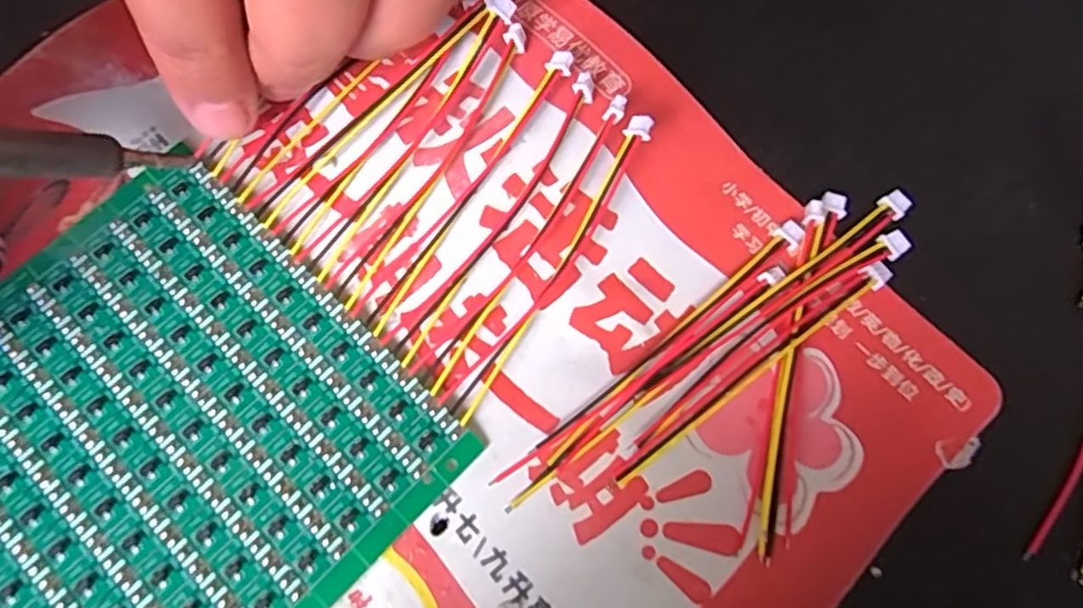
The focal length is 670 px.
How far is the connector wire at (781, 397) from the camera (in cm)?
13.3
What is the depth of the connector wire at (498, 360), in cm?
13.7
